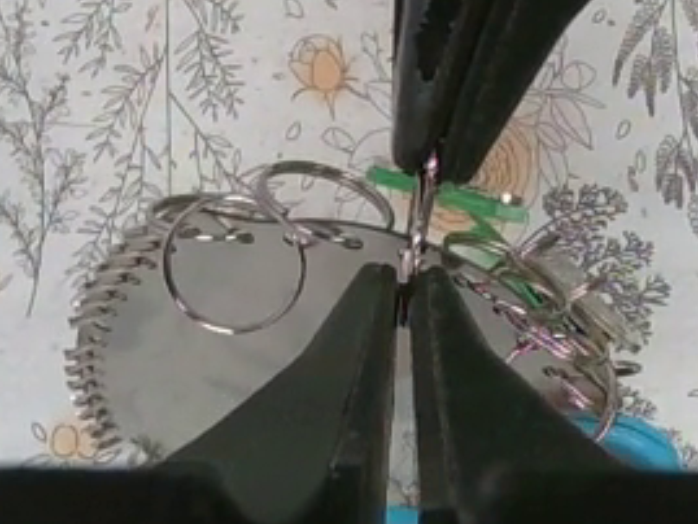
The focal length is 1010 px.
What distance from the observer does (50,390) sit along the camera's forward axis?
0.318 metres

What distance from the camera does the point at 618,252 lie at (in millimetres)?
274

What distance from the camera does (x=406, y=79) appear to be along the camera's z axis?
12.3 centimetres

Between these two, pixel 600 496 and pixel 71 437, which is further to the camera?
pixel 71 437

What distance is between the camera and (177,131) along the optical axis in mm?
314

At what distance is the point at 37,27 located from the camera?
1.090 ft

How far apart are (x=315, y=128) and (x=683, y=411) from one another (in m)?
0.132

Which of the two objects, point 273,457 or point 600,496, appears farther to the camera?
point 273,457

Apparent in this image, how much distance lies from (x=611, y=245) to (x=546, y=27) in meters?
0.174

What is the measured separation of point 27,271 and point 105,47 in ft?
0.244

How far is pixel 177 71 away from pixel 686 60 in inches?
6.08

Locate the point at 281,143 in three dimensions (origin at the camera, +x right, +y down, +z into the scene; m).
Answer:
(-0.020, -0.036, 0.304)

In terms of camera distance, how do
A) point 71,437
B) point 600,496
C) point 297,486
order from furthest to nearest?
point 71,437 → point 297,486 → point 600,496

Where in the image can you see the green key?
(470, 206)

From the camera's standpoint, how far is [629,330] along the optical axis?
0.891 ft

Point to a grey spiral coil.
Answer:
(92, 335)

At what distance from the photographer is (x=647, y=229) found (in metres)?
0.273

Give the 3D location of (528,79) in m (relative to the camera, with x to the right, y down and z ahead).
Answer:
(0.022, -0.022, 0.121)

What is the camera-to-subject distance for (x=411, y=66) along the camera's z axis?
120 millimetres
